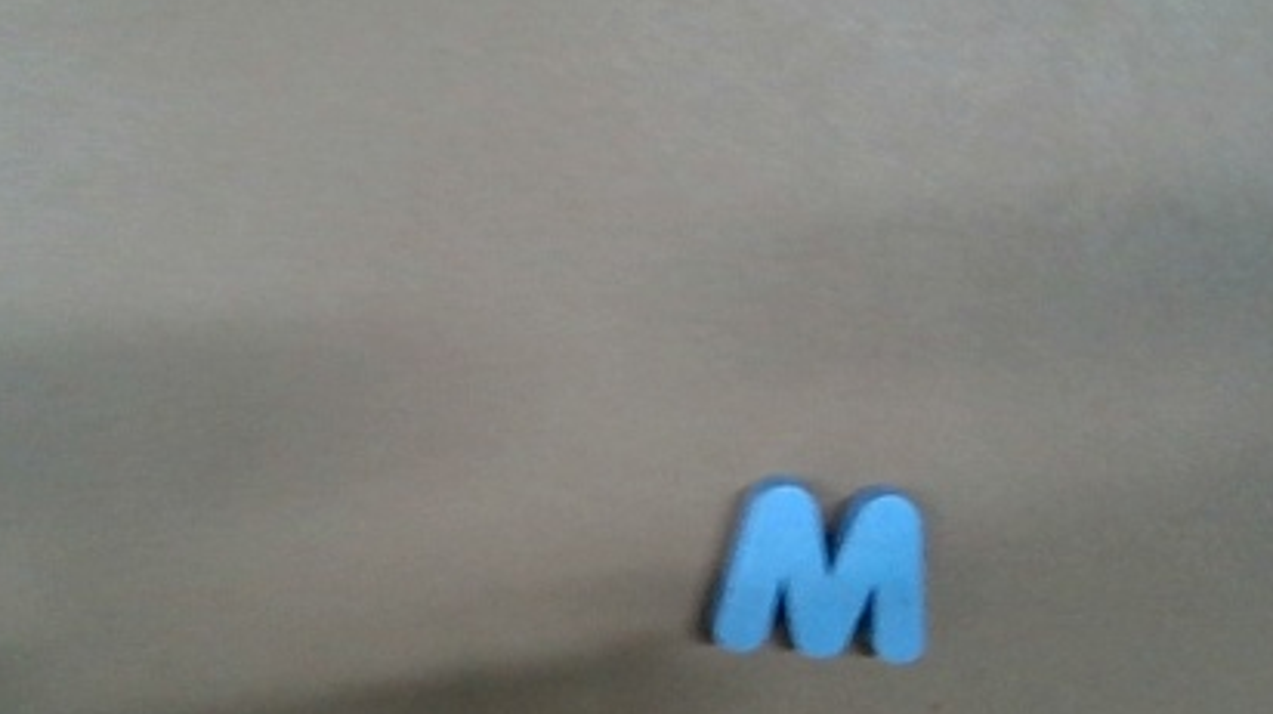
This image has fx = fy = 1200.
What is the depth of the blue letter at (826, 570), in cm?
22.0
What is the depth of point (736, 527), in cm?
22.2
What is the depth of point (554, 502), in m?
0.219
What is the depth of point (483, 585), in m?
0.219
